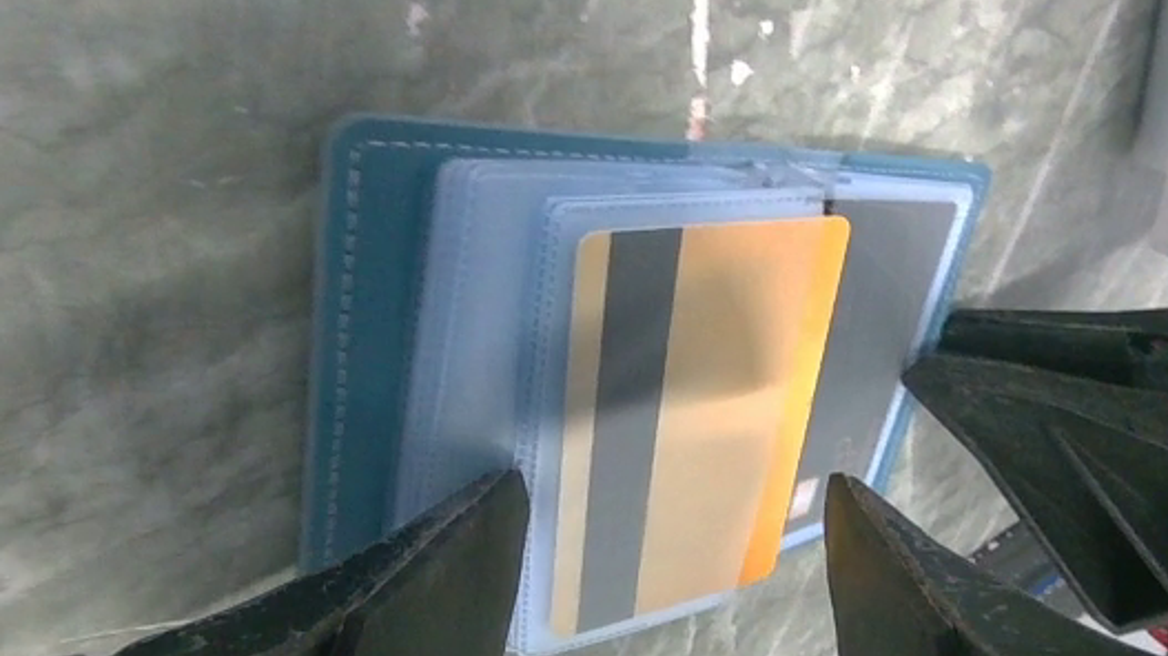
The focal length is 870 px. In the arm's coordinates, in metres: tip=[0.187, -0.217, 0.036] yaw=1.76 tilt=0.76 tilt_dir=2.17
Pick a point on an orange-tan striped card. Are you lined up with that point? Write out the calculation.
Orange-tan striped card: pixel (699, 415)
Where the gripper would land if lowered straight down: (645, 443)
Offset right in the picture ≈ 0.013 m
Offset up in the picture ≈ 0.002 m
Picture right, in the arm's axes = (cos(yaw), sin(yaw)) = (cos(1.76), sin(1.76)) = (-0.188, 0.982)
Picture up, in the arm's axes = (-sin(yaw), cos(yaw)) = (-0.982, -0.188)
Move = offset right · picture right + offset up · picture up = 0.013 · (-0.188, 0.982) + 0.002 · (-0.982, -0.188) = (-0.004, 0.012) m
Goal = tip + move = (0.187, -0.217) + (-0.004, 0.012) = (0.183, -0.205) m
Length of the move = √((-0.004)² + 0.012²) = 0.013 m
Lined up (within 0.02 m)? 0.013 < 0.02, so yes
